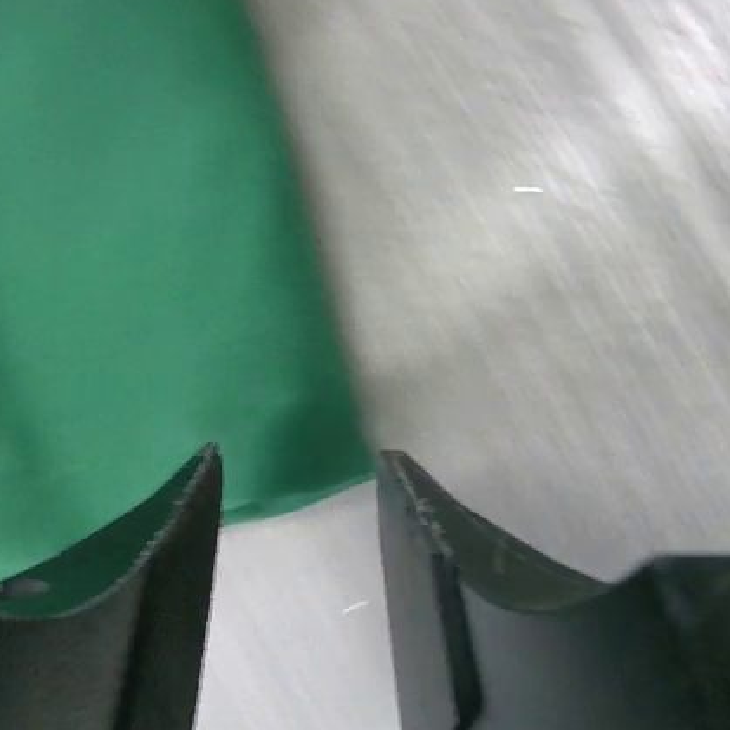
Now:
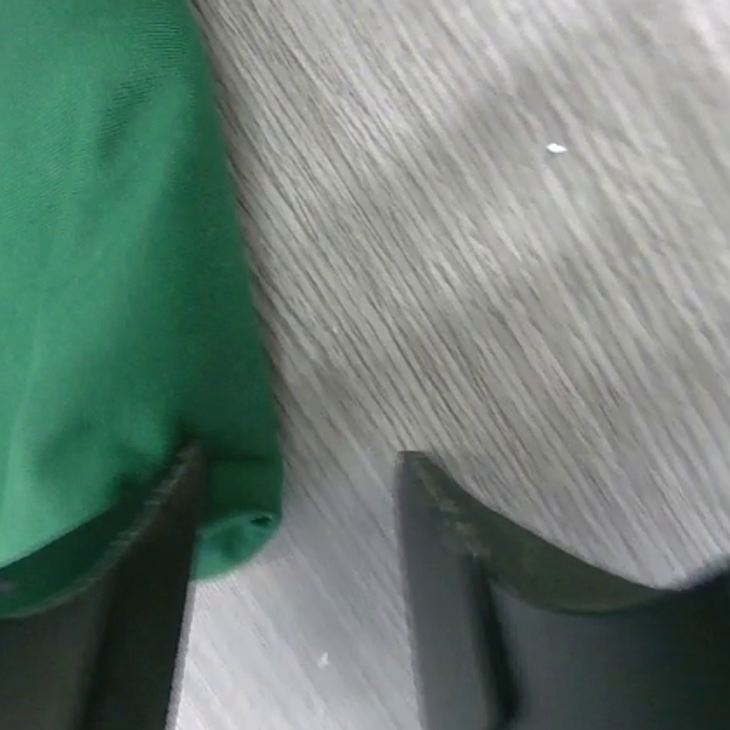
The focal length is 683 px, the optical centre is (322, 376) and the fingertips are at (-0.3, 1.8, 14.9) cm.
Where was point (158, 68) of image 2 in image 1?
[251, 131]
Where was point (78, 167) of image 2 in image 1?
[199, 204]
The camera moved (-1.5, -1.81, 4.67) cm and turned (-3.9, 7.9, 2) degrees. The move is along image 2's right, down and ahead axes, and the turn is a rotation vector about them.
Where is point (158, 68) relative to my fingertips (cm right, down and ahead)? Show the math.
In image 1: (251, 131)
Lens distortion: small, but there's too little parallax to triangulate reliably
Depth ~ 13.9 cm
Right of the camera = (x - centre x) * depth / focal length = (158 - 322) * 13.9 / 683 = -3.3 cm
Down from the camera = (y - centre y) * depth / focal length = (68 - 376) * 13.9 / 683 = -6.3 cm
Offset = (right, down, depth) - fingertips = (-3.3, -6.3, 13.9) - (-0.3, 1.8, 14.9) = (-3.0, -8.1, -1.0) cm
Would the fingertips close on that exact spot? no
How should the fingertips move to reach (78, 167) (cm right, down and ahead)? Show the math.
In image 1: (199, 204)
Lens distortion: small
With the camera's turn undone = (199, 204) rotated by (3.9, -7.9, -2) degrees = (88, 153)
Disparity in y = 153 - 167 = -14 px
Pixels from centre = 153 - 376 = -223 px
Depth = (focal length * move down - pixels from centre * move ahead) / disparity = (683 * (-1.81) - (-223) * 4.67) / (-14) = (-1236.23 - (-1041.41)) / (-14) = -194.82 / (-14) = 13.9 cm
Right of the camera = (x - centre x) * depth / focal length = (78 - 322) * 13.9 / 683 = -5.0 cm
Down from the camera = (y - centre y) * depth / focal length = (167 - 376) * 13.9 / 683 = -4.3 cm
Offset = (right, down, depth) - fingertips = (-5.0, -4.3, 13.9) - (-0.3, 1.8, 14.9) = (-4.7, -6.1, -1.0) cm
Would the fingertips close on that exact spot? no
